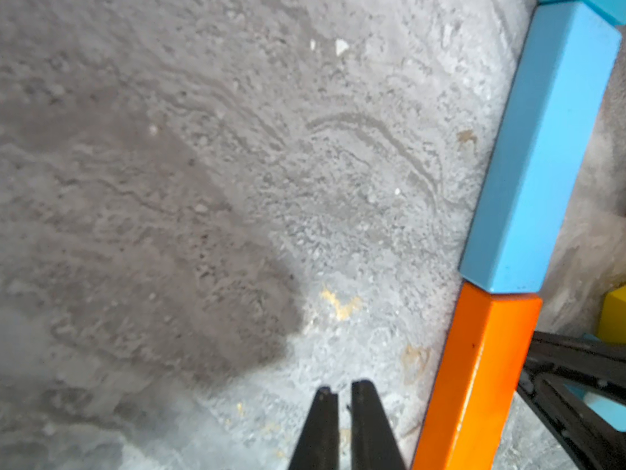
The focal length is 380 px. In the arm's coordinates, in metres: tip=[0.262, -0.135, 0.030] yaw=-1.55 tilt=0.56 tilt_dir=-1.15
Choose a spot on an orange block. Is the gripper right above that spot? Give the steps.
Orange block: pixel (491, 329)
Spot straight below the gripper: (316, 356)
Offset right in the picture ≈ 0.058 m
Offset up in the picture ≈ -0.002 m
Picture right, in the arm's axes = (cos(yaw), sin(yaw)) = (cos(-1.55), sin(-1.55)) = (0.021, -1.000)
Picture up, in the arm's axes = (-sin(yaw), cos(yaw)) = (1.000, 0.021)
Move = offset right × picture right + offset up × picture up = 0.058 × (0.021, -1.000) + (-0.002) × (1.000, 0.021) = (-0.001, -0.058) m
Goal = tip + move = (0.262, -0.135) + (-0.001, -0.058) = (0.261, -0.193) m
Distance to move = √((-0.001)² + (-0.058)²) = 0.058 m
Lined up (within 0.02 m)? 0.058 ≥ 0.02, so no
